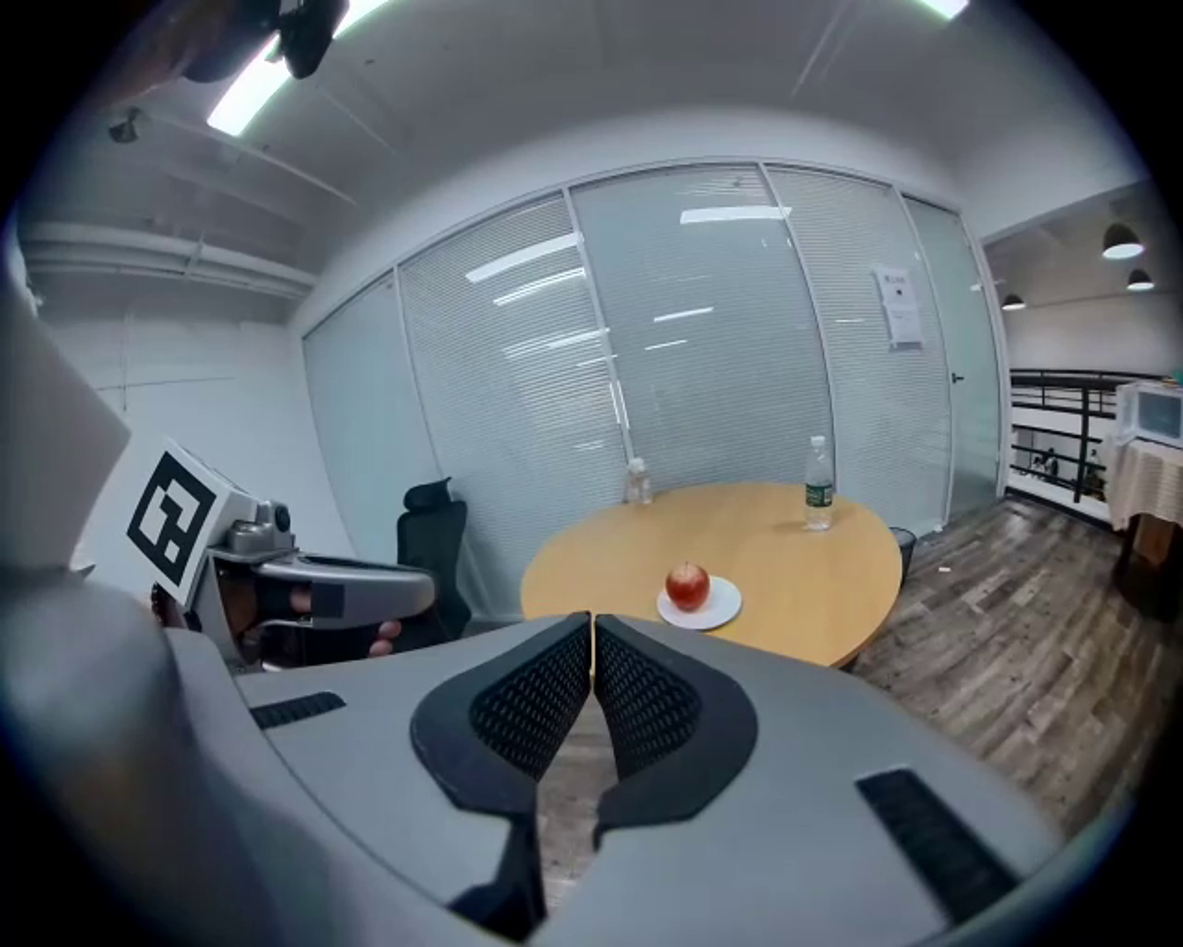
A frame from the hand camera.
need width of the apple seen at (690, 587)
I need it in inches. 3.0 inches
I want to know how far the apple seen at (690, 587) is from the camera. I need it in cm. 42.3 centimeters
